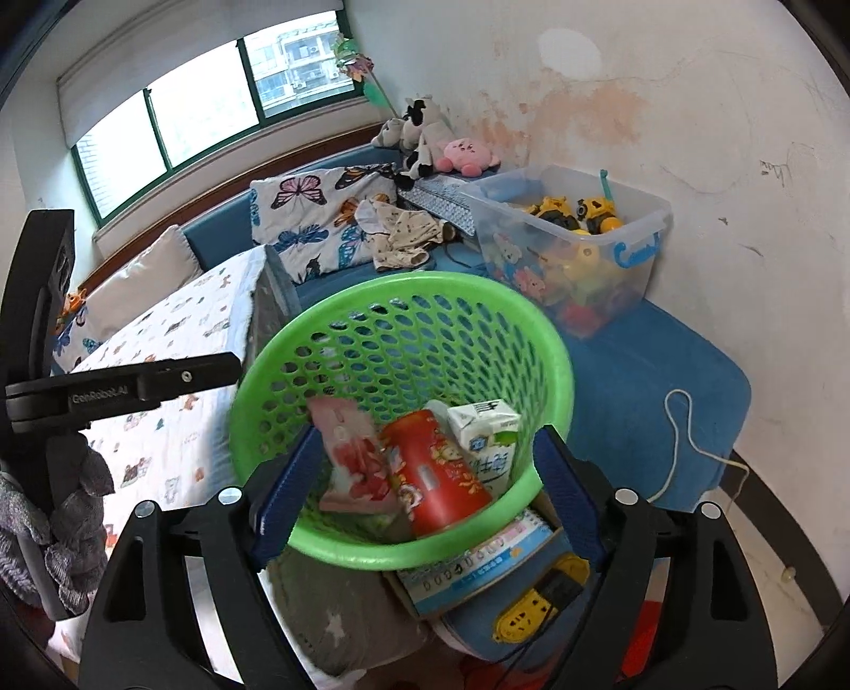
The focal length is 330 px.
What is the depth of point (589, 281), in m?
0.55
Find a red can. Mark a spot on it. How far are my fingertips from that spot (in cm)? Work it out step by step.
Where the fingertips would meet: at (430, 433), depth: about 12.9 cm
Red can: at (441, 473), depth: about 25.7 cm
Forward = object depth - fingertip depth = 25.7 - 12.9 = 12.8 cm
Right of the fingertips: about 1.1 cm
Down from the fingertips: about 7.2 cm
Total distance = sqrt(forward^2 + right^2 + down^2) = sqrt(12.8^2 + 1.1^2 + 7.2^2) = 14.7 cm
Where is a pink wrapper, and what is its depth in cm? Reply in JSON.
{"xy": [351, 457], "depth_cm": 28.8}
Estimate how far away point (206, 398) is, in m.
0.27
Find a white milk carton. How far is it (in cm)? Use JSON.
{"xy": [486, 430], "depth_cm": 30.3}
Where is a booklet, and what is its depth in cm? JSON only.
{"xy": [478, 563], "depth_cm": 32.4}
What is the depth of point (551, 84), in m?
0.61
